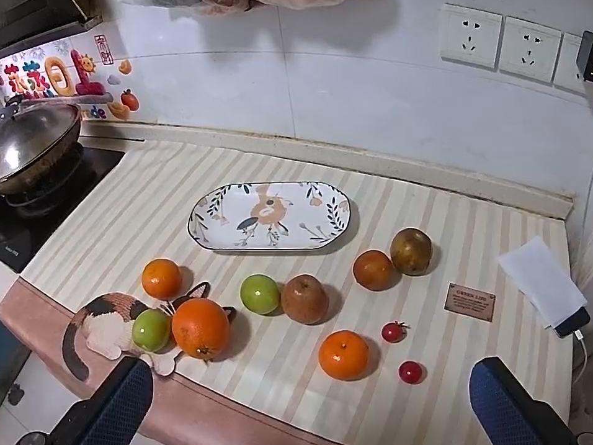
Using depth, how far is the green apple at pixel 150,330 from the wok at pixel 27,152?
About 52.9 cm, straight-line.
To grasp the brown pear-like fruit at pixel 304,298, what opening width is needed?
Roughly 6.4 cm.
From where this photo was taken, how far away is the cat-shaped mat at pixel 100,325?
54.6 cm or so.
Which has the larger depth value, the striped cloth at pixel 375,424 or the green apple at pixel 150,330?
The green apple is deeper.
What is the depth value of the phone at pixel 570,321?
The depth is 46.3 cm.
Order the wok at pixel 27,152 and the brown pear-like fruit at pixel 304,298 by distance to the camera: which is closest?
Pretty sure it's the brown pear-like fruit.
